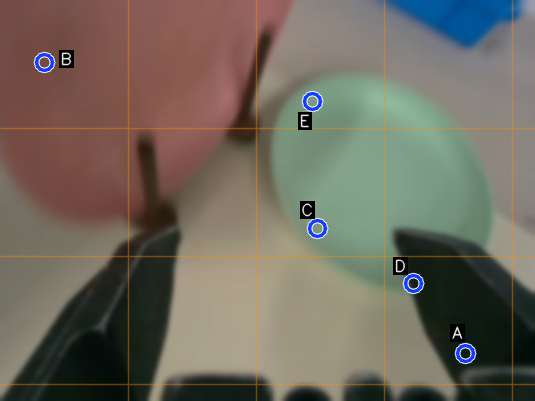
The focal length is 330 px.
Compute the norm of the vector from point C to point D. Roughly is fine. The distance is about 15 cm.
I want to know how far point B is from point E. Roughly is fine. Around 22 cm.
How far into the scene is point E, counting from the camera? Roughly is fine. Roughly 29 cm.
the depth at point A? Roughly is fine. It's 7 cm away.
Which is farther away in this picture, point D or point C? point C
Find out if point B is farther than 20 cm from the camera nope
